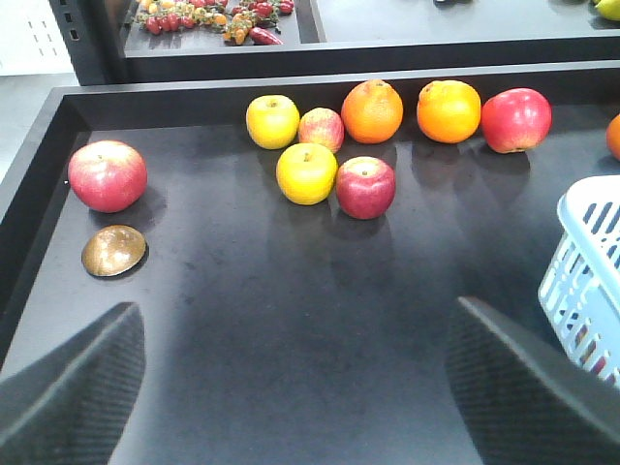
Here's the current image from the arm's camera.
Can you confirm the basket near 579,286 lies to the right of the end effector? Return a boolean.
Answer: true
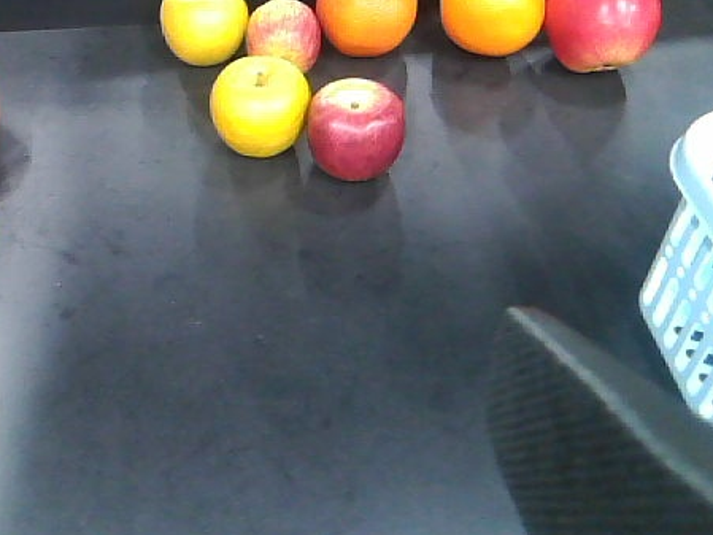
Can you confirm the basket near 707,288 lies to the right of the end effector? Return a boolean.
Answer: true
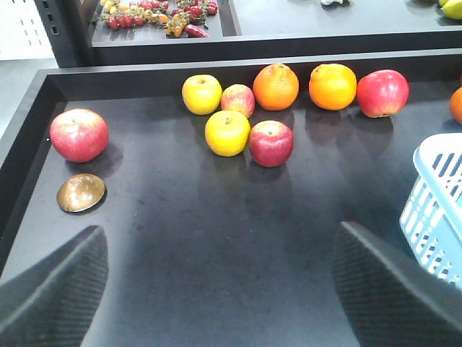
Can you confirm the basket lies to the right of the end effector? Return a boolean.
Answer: true
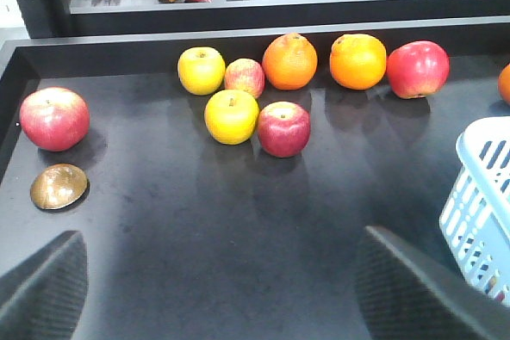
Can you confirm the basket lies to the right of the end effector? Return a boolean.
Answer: true
